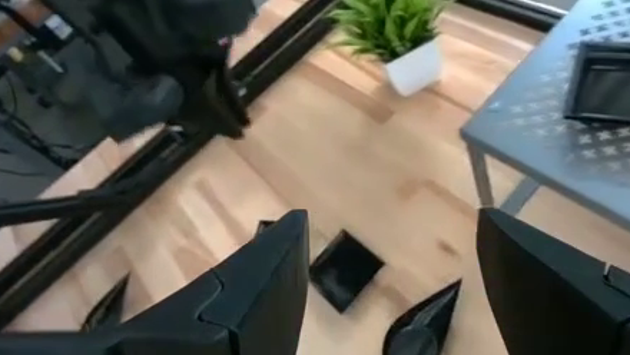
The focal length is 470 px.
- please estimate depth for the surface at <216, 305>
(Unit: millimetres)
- The camera is 66 millimetres from the surface at <216, 305>.
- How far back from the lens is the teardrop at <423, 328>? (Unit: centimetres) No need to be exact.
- Estimated at 39 centimetres.
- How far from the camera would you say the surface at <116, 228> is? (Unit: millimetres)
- Around 652 millimetres.
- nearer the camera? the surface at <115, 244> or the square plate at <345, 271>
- The nearer one is the square plate at <345, 271>.
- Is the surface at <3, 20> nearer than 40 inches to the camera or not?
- Nope.
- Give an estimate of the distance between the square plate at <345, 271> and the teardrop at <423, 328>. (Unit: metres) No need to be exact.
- Approximately 0.10 metres.
